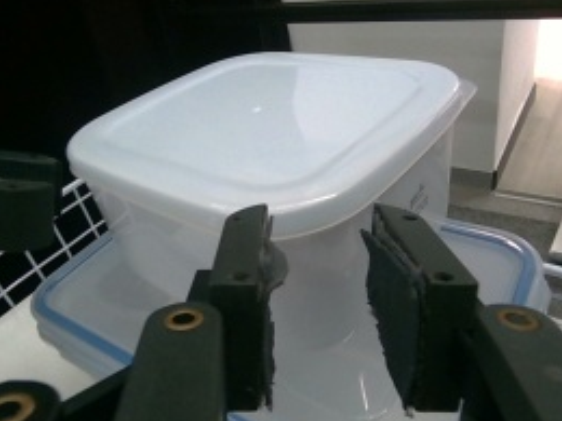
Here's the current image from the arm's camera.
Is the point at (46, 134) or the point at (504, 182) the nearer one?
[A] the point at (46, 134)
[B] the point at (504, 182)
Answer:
A
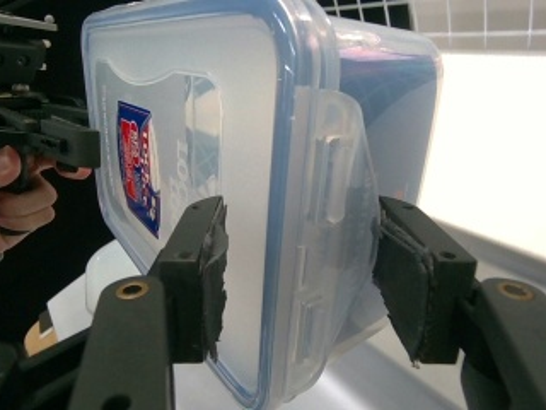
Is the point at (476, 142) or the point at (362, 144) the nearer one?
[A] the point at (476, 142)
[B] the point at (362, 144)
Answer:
B
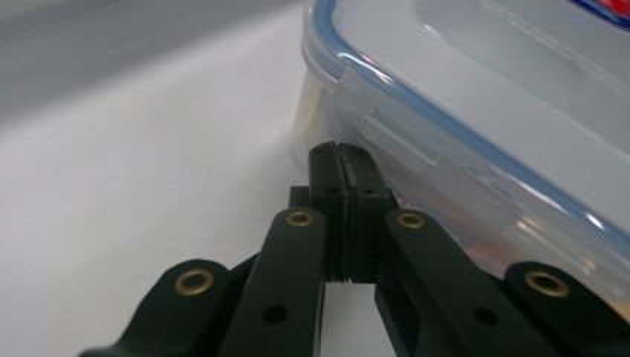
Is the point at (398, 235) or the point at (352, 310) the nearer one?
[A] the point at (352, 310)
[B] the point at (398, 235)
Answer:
B
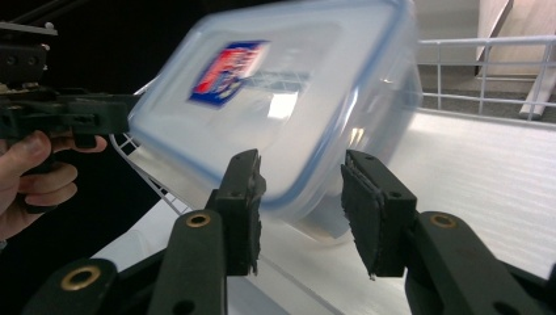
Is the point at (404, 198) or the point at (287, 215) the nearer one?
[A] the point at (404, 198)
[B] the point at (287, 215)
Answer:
A
